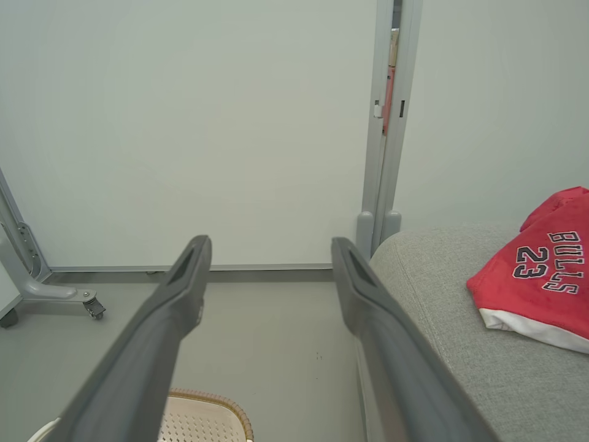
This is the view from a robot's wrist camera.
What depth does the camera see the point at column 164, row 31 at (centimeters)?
58.4 centimeters
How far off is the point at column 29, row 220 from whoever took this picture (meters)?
0.769 meters
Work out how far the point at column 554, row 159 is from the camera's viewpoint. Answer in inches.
28.6 inches
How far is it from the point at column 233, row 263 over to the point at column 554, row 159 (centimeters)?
81.4 centimeters
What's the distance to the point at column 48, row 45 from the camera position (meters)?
0.580 meters
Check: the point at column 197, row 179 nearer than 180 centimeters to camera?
yes
